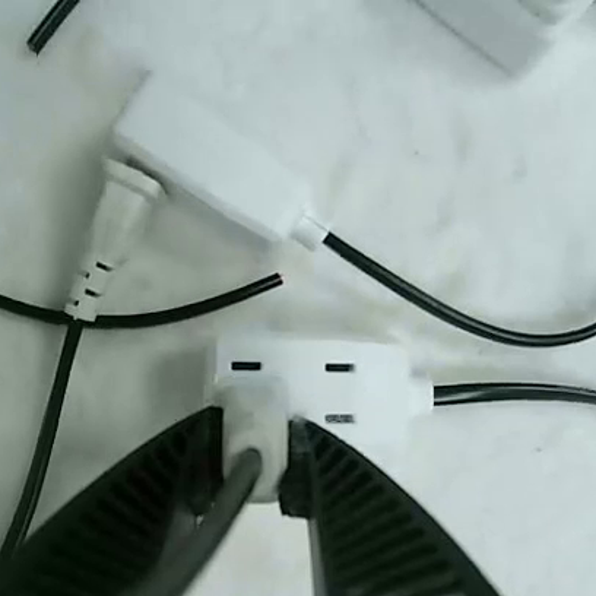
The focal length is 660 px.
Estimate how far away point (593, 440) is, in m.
0.173
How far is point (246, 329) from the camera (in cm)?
17.2
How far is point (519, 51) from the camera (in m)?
0.179
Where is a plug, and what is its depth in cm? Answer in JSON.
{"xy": [126, 205], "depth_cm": 15.6}
